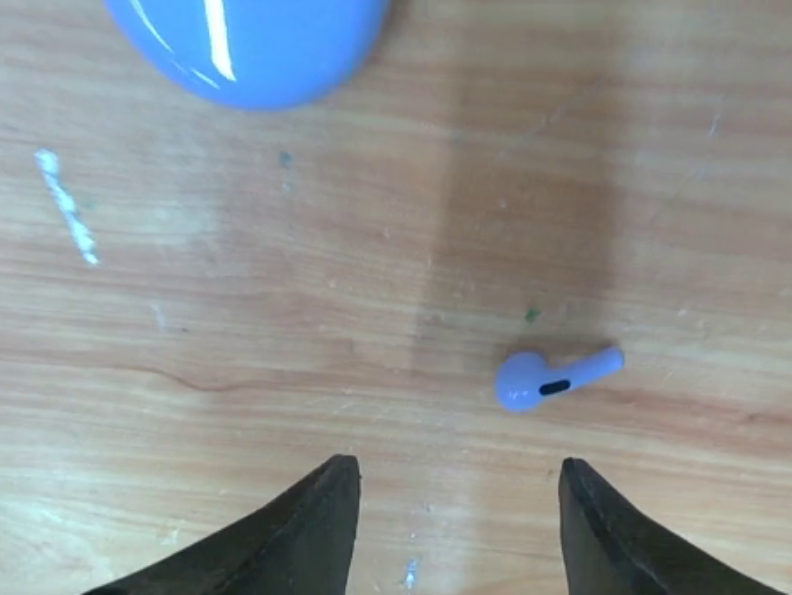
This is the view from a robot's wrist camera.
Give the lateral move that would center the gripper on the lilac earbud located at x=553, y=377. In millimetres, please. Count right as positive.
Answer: 23
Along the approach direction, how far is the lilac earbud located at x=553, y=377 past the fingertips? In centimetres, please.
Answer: 3.2
